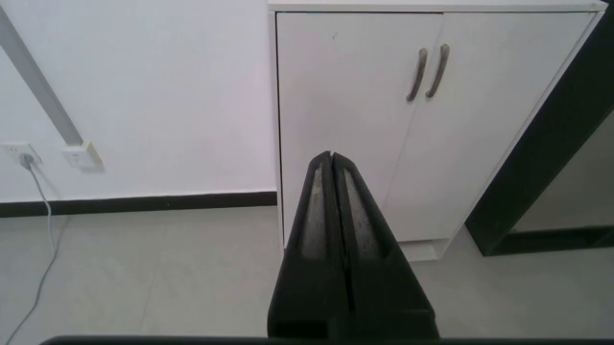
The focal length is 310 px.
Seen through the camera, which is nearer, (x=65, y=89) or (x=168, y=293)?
(x=65, y=89)

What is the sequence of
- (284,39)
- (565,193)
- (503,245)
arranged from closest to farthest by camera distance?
1. (284,39)
2. (565,193)
3. (503,245)

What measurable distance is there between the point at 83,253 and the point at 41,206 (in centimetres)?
27.2

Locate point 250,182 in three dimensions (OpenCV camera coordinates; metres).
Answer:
(-0.210, 0.028, 1.207)

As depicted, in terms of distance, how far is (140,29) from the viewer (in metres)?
0.787

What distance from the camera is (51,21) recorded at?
75.8 centimetres

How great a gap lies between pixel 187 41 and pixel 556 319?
1.442 meters

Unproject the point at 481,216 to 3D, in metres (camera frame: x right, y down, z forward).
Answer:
(0.658, 0.154, 1.168)

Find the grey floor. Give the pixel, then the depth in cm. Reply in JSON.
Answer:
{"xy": [144, 278], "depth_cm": 107.7}

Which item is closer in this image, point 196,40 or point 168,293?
point 196,40

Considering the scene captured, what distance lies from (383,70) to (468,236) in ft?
3.085

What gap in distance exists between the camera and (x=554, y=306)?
1.069 meters

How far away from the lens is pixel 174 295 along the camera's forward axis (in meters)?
1.043

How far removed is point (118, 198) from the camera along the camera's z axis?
1.196 meters

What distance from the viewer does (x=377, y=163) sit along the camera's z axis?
0.747 m

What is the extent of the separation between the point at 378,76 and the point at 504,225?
0.798 m

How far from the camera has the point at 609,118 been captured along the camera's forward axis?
28.77 inches

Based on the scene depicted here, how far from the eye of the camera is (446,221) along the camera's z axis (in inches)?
38.47
